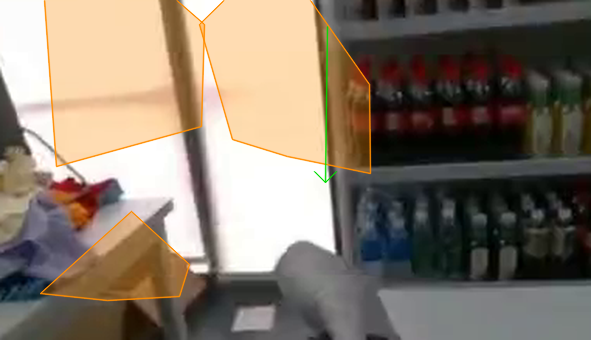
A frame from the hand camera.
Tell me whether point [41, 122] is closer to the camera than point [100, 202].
no
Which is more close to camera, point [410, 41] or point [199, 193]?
point [410, 41]
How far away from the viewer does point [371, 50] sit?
160 cm
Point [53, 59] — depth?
216 cm
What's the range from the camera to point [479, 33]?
153 cm
